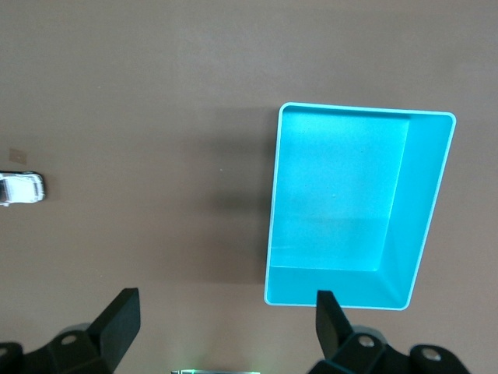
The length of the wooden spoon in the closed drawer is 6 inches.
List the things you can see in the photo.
I can see a bright blue open container, part of a small white toy car, a thin green-edged object at the bottom edge, and two black gripper fingers.

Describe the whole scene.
A bright blue, empty rectangular container sits on a plain grey-brown surface, right of centre. Part of a small white toy car shows at the left edge, and a sliver of a green-edged object shows at the bottom. Two black gripper fingers reach in from the bottom of the view.

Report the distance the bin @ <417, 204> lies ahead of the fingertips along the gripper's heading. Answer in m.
Around 0.309 m to go.

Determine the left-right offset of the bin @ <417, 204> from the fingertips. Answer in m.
Around 0.277 m to the right.

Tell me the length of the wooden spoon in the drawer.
The wooden spoon is 6 inches long.

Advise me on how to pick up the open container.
Grip one of its side walls at the rim with a finger on each side, then lift it slowly and keep it level.

